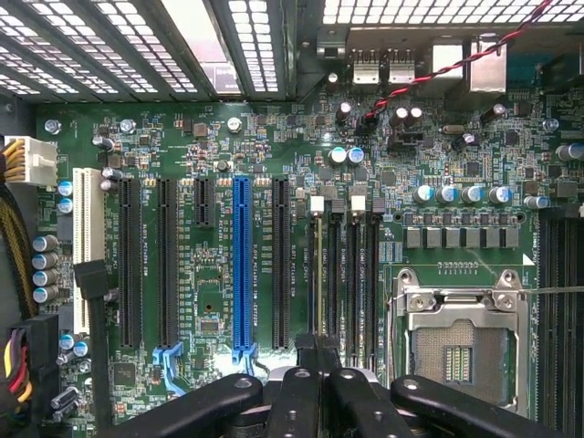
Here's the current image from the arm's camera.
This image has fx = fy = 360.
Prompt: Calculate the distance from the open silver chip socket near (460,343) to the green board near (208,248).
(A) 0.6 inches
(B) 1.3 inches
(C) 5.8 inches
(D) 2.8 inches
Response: (C) 5.8 inches

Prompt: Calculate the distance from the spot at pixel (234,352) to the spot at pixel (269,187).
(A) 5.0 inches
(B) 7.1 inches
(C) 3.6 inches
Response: (C) 3.6 inches

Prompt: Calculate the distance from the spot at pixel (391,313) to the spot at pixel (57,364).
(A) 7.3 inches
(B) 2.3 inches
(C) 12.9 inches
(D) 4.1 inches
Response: (A) 7.3 inches

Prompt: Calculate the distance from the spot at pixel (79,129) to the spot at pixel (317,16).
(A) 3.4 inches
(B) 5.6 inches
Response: (B) 5.6 inches

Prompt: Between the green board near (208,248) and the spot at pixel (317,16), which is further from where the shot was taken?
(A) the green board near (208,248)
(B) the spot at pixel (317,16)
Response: (A) the green board near (208,248)

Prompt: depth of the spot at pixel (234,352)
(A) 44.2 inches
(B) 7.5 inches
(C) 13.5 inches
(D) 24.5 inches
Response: (B) 7.5 inches

